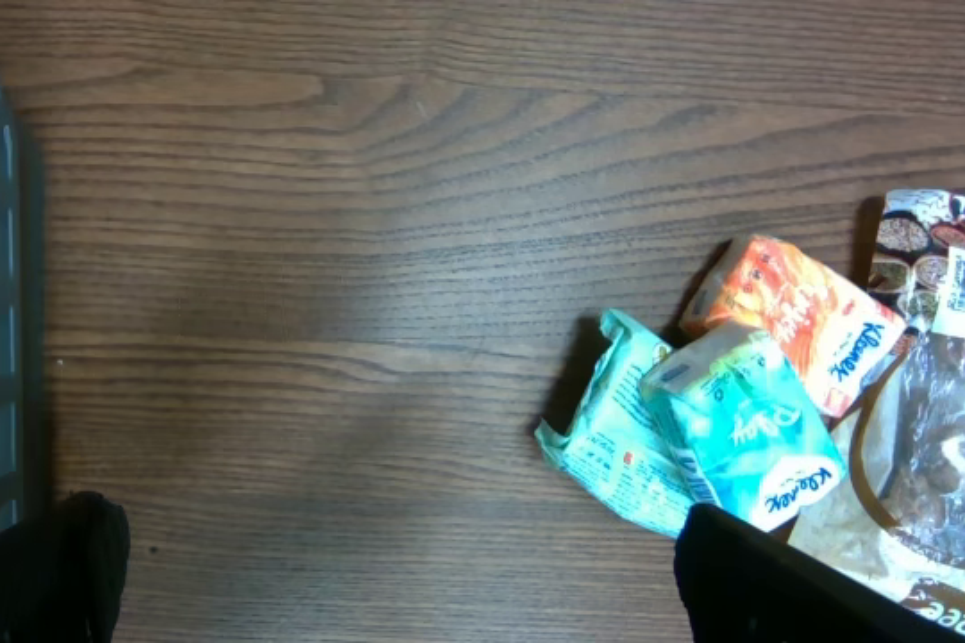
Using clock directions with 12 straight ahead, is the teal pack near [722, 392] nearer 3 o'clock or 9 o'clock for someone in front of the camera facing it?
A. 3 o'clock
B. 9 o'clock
B

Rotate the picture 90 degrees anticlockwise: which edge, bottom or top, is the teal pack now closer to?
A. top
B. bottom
A

